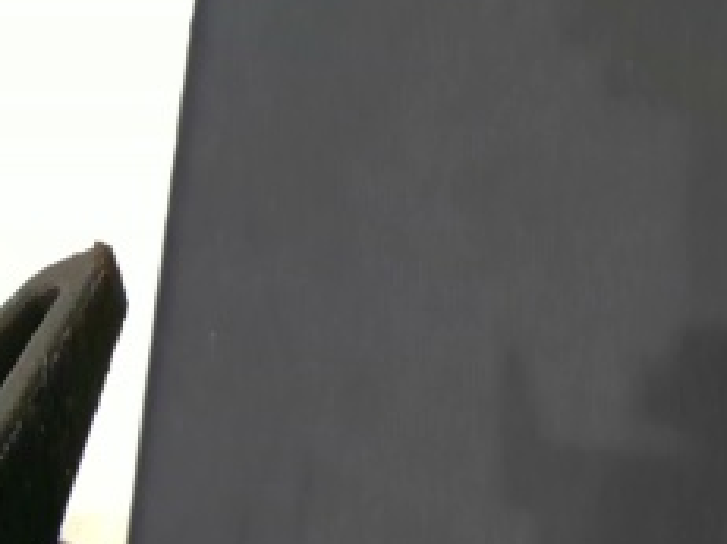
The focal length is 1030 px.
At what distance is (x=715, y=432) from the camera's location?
36.9 centimetres

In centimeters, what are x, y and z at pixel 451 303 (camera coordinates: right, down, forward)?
(3.6, 1.3, 40.7)

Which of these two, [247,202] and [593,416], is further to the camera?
[247,202]

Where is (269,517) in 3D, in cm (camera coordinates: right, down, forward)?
(-3.9, 10.4, 43.2)

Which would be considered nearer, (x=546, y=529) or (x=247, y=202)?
(x=546, y=529)

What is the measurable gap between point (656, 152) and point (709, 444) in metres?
0.11

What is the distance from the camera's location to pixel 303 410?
0.43 m

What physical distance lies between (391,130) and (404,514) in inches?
6.14

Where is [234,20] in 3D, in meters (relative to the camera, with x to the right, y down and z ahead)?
(-0.054, -0.107, 0.446)

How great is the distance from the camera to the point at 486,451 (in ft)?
1.31

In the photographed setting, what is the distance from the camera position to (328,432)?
0.42m

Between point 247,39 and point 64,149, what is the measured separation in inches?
39.25

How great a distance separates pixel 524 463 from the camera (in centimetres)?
39.5

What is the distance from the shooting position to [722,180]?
0.37 metres

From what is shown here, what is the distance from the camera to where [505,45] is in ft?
1.32

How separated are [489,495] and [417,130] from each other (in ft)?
0.49

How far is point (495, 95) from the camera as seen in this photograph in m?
0.40

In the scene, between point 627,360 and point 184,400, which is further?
point 184,400

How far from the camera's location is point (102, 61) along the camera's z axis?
1357mm

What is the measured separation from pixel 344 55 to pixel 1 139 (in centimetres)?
110.2

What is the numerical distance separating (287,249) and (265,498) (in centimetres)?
10.6
